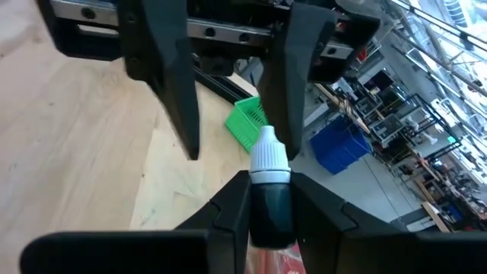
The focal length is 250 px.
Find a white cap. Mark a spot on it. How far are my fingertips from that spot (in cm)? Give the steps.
Where the fingertips would meet: pixel (268, 179), depth ≈ 10.9 cm
White cap: pixel (269, 170), depth ≈ 9.9 cm
Ahead = object depth - fingertip depth = 9.9 - 10.9 = -1.0 cm
Right of the fingertips ≈ 0.0 cm
Down from the fingertips ≈ -0.5 cm
Straight-line distance = √(ahead² + right² + down²) = √((-1.0)² + 0.0² + (-0.5)²) = 1.1 cm
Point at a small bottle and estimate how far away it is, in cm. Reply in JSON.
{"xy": [271, 211], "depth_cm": 9.1}
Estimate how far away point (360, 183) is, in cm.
380.1
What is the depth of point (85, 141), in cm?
29.2
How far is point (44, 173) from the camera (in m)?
0.241
